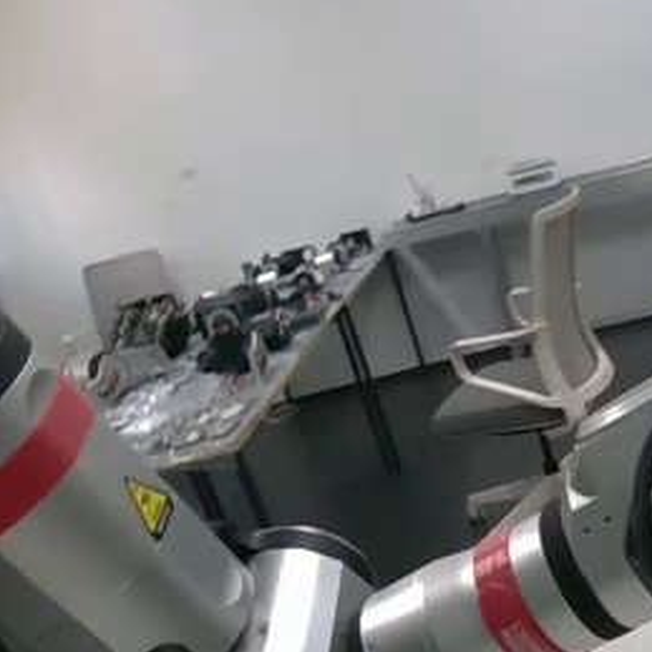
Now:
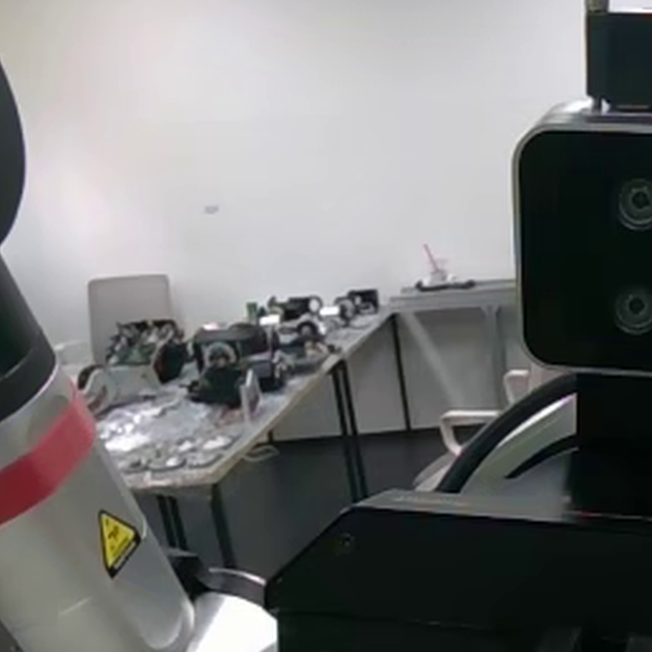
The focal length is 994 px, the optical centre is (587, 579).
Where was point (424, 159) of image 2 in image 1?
[391, 84]
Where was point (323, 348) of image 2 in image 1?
[323, 297]
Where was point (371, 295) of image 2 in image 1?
[363, 235]
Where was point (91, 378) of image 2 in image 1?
[101, 365]
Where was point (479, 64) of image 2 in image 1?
out of view
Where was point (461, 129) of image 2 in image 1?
[424, 45]
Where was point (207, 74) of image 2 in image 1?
[158, 32]
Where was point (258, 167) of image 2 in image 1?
[226, 121]
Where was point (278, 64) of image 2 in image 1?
[227, 9]
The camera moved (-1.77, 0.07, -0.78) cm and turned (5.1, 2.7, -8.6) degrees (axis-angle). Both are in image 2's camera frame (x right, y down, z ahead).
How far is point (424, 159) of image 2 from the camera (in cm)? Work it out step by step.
Same point in image 1: (391, 84)
Lens distortion: small
With the camera's turn undone = (391, 84) rotated by (-5.1, -2.7, 8.6) degrees = (419, 160)
Shift in x = 419 − 424 = -5 px, too small to triangulate
Depth ≈ 449.2 cm
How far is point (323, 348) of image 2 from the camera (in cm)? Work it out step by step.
Same point in image 1: (323, 297)
Lens distortion: small
With the camera's turn undone = (323, 297) rotated by (-5.1, -2.7, 8.6) degrees = (317, 348)
Shift in x = 317 − 323 = -6 px, too small to triangulate
Depth ≈ 367.9 cm
